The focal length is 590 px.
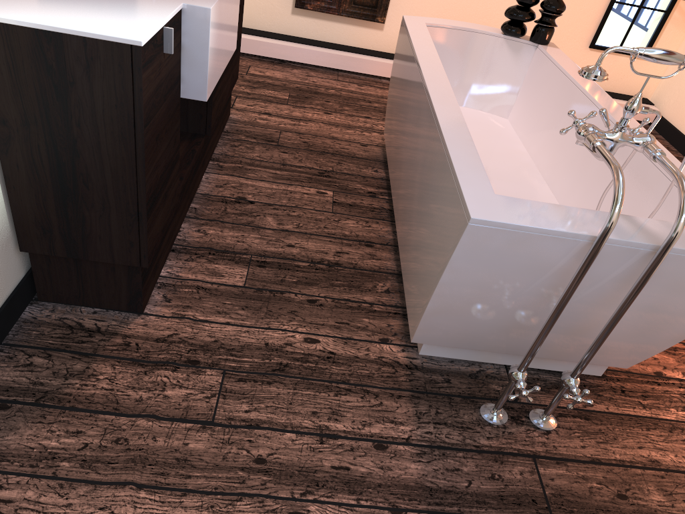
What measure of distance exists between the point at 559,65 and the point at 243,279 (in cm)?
177

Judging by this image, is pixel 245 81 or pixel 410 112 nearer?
pixel 410 112

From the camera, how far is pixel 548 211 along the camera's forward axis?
1435mm

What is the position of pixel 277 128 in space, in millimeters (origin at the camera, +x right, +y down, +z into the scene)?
(-361, -845, 3284)

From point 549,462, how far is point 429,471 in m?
0.37

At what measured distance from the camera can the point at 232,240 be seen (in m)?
2.31

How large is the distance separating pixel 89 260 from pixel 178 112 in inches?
20.8

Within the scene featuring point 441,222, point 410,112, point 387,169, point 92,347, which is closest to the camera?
point 441,222

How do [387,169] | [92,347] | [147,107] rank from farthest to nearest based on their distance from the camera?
[387,169]
[92,347]
[147,107]

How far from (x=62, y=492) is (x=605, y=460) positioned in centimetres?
147

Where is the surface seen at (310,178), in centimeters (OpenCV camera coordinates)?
(-16, -49, 285)

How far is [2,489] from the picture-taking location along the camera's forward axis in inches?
53.6

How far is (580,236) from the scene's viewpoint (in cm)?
137

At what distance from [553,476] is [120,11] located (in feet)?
5.54

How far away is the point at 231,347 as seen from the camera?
6.04 ft

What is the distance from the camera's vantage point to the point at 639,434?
6.07 feet

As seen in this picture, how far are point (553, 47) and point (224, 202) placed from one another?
1.85 meters

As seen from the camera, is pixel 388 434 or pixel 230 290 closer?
pixel 388 434

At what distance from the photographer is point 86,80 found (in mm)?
1377

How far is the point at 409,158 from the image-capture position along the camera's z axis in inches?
87.8

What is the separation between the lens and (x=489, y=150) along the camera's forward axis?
108 inches

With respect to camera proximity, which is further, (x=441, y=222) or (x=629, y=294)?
(x=441, y=222)

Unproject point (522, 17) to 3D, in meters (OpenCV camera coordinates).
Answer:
(0.89, -1.30, 2.94)
